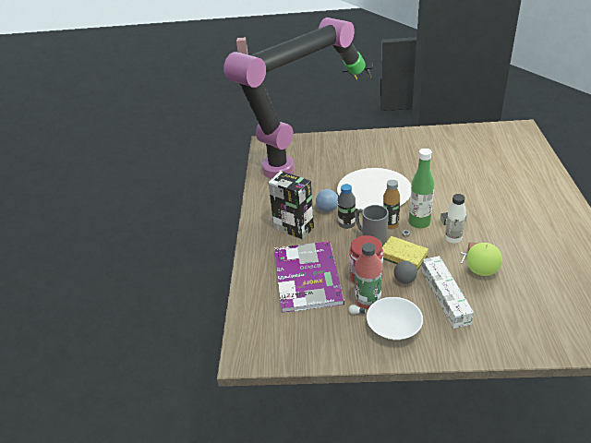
The spot at (445, 166) is at a depth of 5.9 ft.
The distance between the camera and the bowl at (394, 317) comes out to 4.3 ft.
The vector from the plate at (374, 185) to the ball at (405, 272) has a length of 1.4 ft.
From the viewpoint of this photo, the bottle at (455, 219) is 4.8 ft away.
Looking at the spot at (464, 418) and the plate at (374, 185), what sits nearer the lens is the plate at (374, 185).
Comparing how far the spot at (260, 168) and the spot at (289, 222) are from the camera, the farther is the spot at (260, 168).
Of the spot at (334, 31) and the ball at (405, 272), the more remote from the camera is the spot at (334, 31).
Depth-wise, of the spot at (369, 185) and the spot at (463, 202), the nearer is the spot at (463, 202).
